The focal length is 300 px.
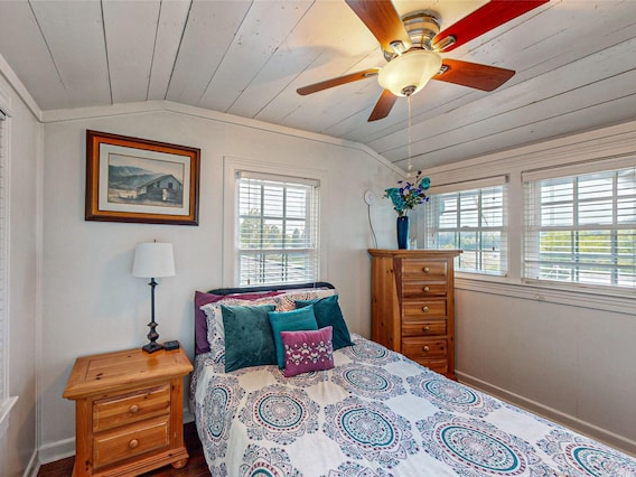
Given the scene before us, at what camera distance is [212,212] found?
93.6 inches

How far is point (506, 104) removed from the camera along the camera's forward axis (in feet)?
7.11

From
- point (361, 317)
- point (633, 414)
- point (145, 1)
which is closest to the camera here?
point (145, 1)

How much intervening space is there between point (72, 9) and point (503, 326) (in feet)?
11.4

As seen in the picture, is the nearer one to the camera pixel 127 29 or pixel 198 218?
pixel 127 29

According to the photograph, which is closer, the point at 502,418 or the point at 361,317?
the point at 502,418

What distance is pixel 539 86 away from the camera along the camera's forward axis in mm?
1937

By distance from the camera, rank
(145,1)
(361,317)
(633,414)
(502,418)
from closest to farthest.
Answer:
1. (145,1)
2. (502,418)
3. (633,414)
4. (361,317)

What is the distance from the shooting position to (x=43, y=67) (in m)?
1.38

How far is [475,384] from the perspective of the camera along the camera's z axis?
2.90 metres

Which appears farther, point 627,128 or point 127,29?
point 627,128

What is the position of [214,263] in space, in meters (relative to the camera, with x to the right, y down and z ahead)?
(-0.84, 0.20, 2.38)

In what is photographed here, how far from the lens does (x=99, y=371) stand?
174cm

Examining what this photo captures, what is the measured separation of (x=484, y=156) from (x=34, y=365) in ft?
12.4

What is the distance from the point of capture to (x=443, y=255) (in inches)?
108

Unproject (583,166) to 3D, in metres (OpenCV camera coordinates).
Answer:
(2.00, -0.55, 2.26)

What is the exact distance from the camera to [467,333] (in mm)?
2995

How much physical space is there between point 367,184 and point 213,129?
1.63 meters

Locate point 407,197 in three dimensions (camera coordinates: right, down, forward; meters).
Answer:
(0.86, -0.40, 2.88)

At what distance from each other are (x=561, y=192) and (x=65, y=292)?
371cm

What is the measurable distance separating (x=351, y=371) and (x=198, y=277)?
134cm

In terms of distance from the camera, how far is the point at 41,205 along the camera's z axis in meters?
1.83

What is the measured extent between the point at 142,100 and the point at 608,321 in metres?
3.67
